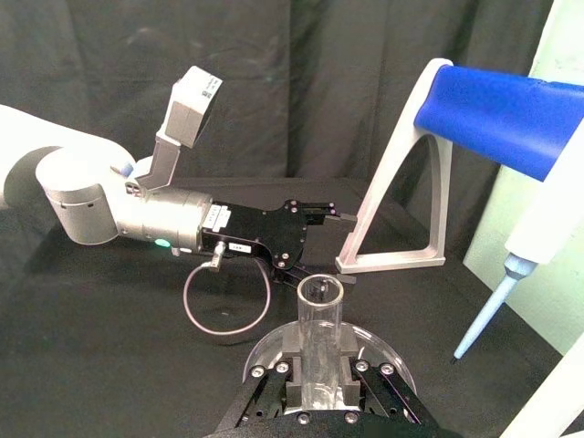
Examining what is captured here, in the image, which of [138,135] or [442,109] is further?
[138,135]

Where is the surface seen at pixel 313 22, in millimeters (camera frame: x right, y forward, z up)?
(41, 672, 372)

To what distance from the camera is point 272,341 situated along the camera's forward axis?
18.8 cm

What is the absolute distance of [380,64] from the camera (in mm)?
720

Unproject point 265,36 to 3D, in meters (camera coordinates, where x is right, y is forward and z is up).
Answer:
(-0.048, 0.658, 0.337)

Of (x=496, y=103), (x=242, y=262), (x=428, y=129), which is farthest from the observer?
(x=242, y=262)

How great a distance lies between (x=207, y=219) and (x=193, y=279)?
0.476 ft

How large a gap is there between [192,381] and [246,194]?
439 millimetres

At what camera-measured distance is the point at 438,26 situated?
692 millimetres

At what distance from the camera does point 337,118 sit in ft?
2.52

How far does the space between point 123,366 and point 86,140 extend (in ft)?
0.74

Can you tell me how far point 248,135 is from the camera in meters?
0.75

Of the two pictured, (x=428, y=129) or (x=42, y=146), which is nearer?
(x=42, y=146)

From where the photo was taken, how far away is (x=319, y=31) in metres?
0.68

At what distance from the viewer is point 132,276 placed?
0.45 m

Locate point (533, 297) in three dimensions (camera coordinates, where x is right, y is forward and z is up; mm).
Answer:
(522, 768, -167)

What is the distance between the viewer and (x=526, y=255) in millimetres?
237

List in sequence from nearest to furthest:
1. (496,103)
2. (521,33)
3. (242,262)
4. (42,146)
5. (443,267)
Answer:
(496,103) → (42,146) → (242,262) → (443,267) → (521,33)

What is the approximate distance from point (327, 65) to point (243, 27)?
0.18 meters

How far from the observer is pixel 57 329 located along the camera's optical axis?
0.37 meters

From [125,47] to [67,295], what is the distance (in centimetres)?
46.0

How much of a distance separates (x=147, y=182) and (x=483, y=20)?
2.320ft
